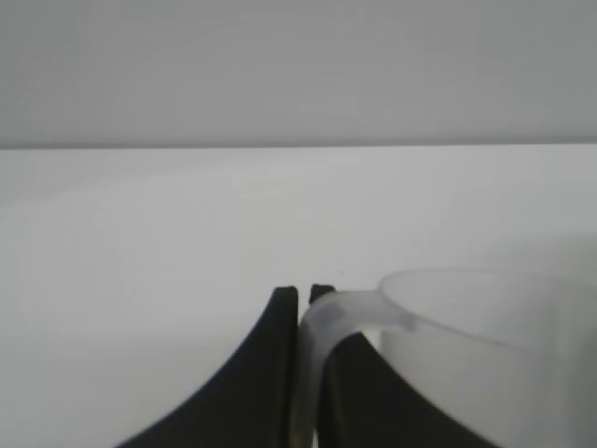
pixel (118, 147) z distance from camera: 45.6cm
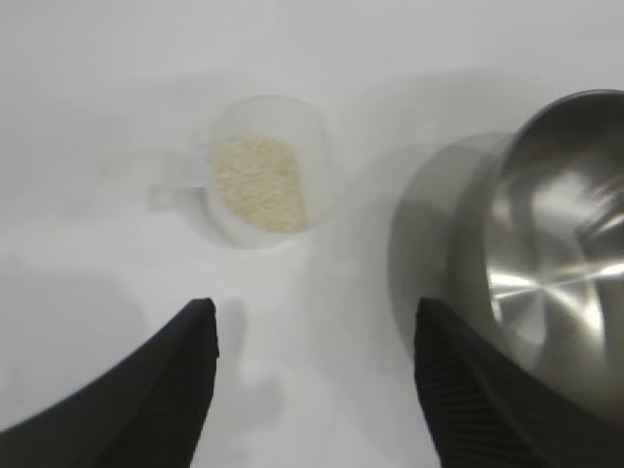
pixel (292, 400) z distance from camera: 29.3cm
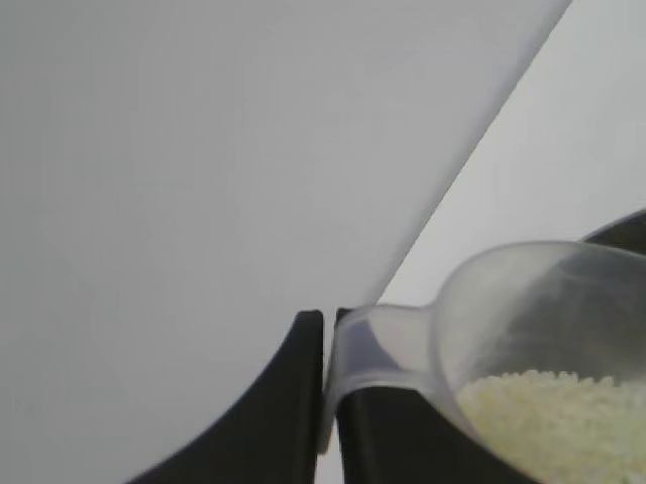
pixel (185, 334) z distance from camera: 43.8cm
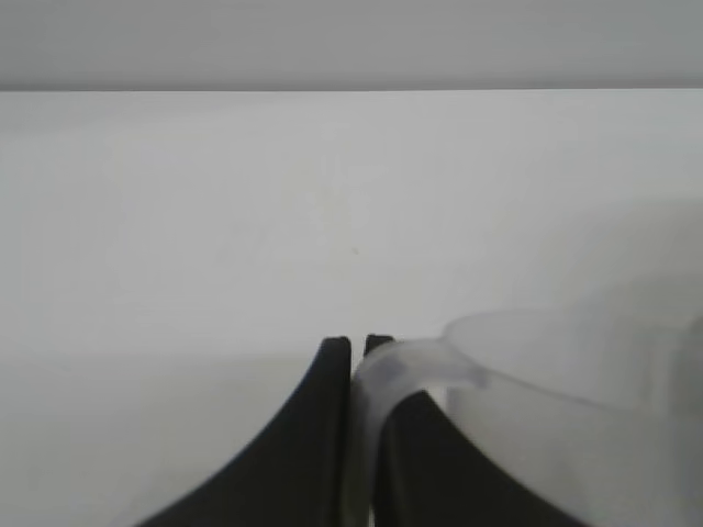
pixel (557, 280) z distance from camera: 24.3cm
